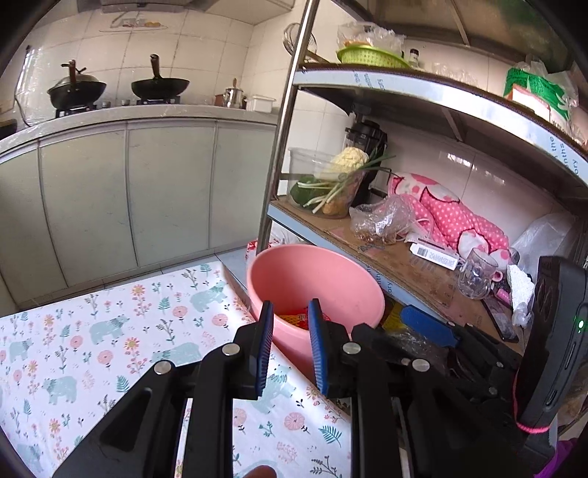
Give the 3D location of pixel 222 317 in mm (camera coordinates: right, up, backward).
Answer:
(-101, -95, -300)

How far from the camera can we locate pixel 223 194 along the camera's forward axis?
3.456 feet

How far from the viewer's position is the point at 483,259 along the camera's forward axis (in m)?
0.34

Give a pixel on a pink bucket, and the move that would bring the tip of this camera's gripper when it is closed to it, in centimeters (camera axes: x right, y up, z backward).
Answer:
[331, 272], offset (7.7, -1.1, -32.5)

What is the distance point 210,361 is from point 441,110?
0.52 m

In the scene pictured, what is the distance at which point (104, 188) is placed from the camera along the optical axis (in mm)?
631

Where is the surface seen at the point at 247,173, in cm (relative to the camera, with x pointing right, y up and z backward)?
(-23.5, 39.0, -108.6)

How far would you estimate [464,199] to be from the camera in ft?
1.86

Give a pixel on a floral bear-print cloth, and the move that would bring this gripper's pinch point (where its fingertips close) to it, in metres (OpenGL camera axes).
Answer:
[110,331], offset (-0.248, -0.075, -0.087)

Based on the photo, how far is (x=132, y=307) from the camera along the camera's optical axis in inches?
10.27

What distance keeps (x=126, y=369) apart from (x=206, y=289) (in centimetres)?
18.1

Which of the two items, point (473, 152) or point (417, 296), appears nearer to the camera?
point (417, 296)

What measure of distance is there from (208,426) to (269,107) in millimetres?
1153

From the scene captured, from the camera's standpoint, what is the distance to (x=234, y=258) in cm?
124.4

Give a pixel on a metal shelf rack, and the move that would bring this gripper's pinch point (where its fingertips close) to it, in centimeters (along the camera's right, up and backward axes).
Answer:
(404, 257), offset (25.5, 1.7, -34.5)

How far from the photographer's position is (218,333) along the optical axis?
277mm

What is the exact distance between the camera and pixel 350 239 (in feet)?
1.68

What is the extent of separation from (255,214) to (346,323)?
954mm

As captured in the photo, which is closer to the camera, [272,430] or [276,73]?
[272,430]

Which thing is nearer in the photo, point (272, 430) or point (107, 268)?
point (272, 430)
